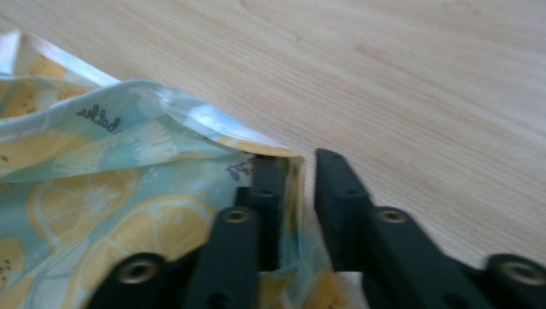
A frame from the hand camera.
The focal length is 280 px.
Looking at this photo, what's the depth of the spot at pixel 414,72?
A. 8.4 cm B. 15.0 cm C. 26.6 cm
B
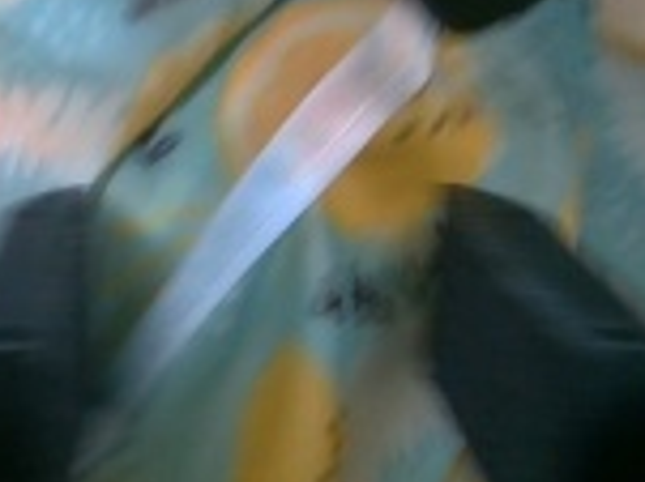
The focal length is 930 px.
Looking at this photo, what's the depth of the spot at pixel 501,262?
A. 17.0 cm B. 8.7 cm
B
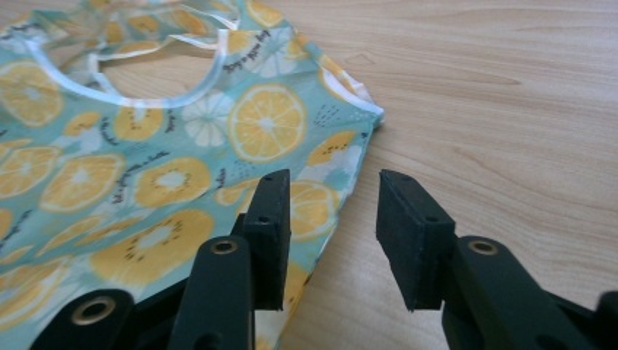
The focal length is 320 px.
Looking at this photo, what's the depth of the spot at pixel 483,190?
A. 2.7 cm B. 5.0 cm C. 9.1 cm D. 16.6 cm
D
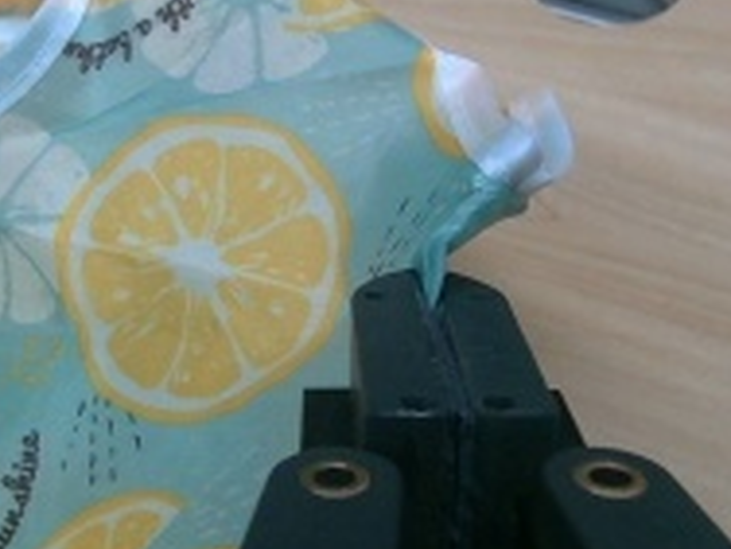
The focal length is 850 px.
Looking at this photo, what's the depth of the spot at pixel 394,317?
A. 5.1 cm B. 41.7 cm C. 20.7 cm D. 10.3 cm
D
